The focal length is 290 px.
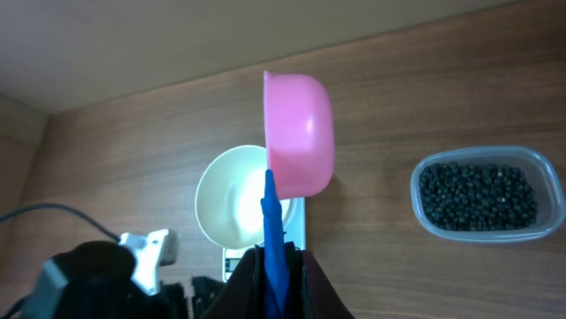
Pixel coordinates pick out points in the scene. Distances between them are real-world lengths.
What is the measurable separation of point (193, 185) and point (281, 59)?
0.342 meters

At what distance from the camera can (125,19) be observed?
0.555 m

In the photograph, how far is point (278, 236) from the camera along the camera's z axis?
0.290ft

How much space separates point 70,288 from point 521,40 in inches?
27.39

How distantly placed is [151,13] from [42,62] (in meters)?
0.358

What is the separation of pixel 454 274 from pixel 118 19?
729mm

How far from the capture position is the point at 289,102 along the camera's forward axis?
14.1 centimetres

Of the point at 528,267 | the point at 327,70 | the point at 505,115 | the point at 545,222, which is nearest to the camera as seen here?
the point at 545,222

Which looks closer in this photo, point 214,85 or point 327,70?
point 327,70

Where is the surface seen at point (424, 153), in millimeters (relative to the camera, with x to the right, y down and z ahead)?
(239, -9, 474)

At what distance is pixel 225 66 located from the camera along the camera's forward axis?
688mm

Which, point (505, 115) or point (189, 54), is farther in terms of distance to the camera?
point (189, 54)

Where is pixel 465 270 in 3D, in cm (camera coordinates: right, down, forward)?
(26.2, 15.7, 40.1)

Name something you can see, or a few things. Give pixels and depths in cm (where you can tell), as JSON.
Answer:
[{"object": "pink scoop", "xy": [299, 133], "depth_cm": 13.7}, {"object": "clear tub", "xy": [482, 195]}]

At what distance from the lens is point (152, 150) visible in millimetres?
699

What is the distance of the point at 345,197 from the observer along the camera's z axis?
49.5 cm

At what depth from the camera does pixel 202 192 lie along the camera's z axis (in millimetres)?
485

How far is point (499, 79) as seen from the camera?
471 millimetres
